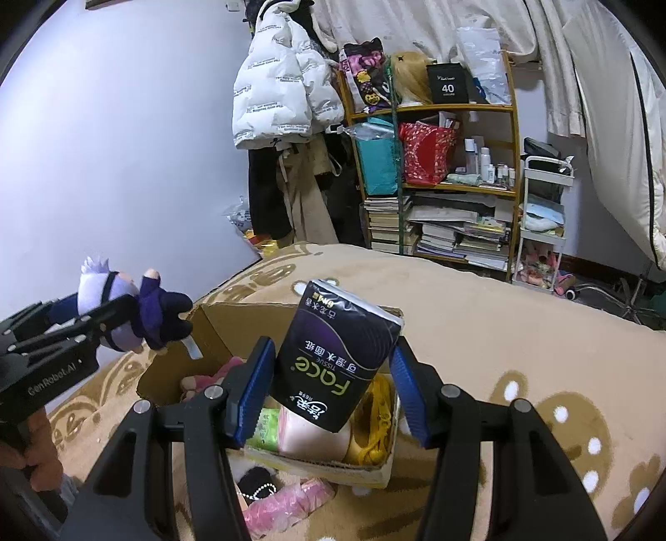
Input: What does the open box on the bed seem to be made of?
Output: It looks like it's made of cardboard.
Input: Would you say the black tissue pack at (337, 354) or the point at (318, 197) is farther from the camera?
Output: the point at (318, 197)
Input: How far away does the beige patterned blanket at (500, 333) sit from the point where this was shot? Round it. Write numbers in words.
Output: thirty centimetres
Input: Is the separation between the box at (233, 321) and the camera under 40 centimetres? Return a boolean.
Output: true
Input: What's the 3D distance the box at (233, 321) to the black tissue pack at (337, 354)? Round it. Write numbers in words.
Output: twenty-two centimetres
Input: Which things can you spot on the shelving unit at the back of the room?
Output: There are stacks of books and papers, several bags, some bottles, a black box and what looks like a blonde wig.
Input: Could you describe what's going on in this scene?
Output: Black gripper jaws with blue pads are holding a dark plastic-wrapped pack above an open box of assorted items on a bed. At the left, another gripper, with a hand behind it, holds a small plush doll with pale hair. Behind the bed are hanging coats, a crowded shelving unit, a white cart and pale curtains.
